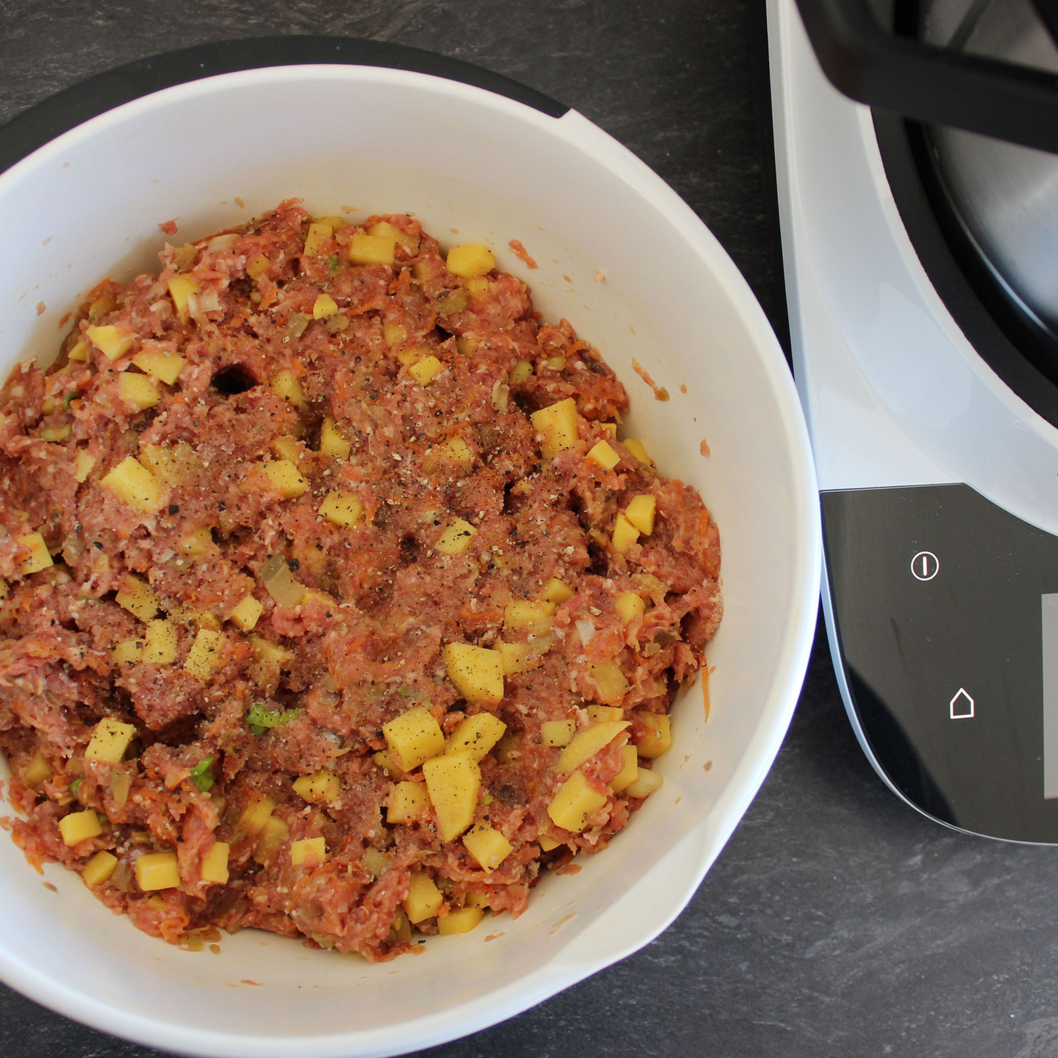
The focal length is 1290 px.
Width across the diced potato cube at pixel (453, 791), please. Answer in cm. Format: JSON Answer: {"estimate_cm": 1.5}
Along its longest axis, how long is the diced potato cube at pixel (453, 791)? Answer in cm. Format: JSON Answer: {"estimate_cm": 2.4}
I'd like the distance from the camera to the diced potato cube at pixel (453, 791). Answer in cm. Format: JSON Answer: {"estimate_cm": 36.6}
